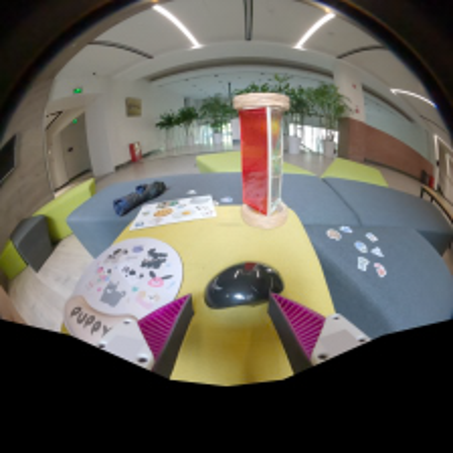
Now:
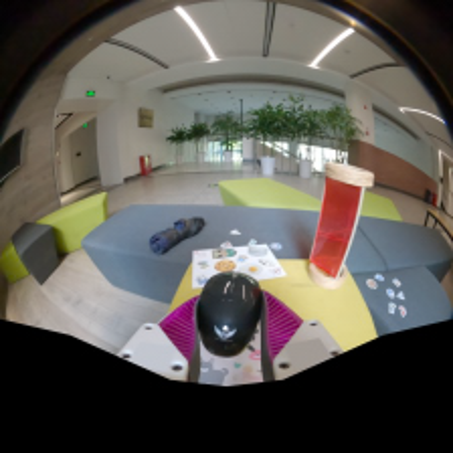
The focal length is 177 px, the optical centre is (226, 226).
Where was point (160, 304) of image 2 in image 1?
hidden
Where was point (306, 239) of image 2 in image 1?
hidden
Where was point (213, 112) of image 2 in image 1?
[202, 96]
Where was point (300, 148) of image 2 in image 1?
[289, 127]
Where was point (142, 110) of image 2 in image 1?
[129, 100]
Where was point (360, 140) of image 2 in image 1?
[350, 118]
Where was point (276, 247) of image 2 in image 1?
[226, 200]
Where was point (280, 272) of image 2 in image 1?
[211, 213]
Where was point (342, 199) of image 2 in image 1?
[252, 125]
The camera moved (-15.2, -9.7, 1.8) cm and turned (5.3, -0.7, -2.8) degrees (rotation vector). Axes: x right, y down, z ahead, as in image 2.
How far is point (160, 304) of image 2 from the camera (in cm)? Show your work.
In image 1: hidden, so can't triangulate
Depth by eye ~ 77.5 cm
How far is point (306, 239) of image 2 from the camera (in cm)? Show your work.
In image 1: hidden, so can't triangulate
Depth by eye ~ 58.8 cm
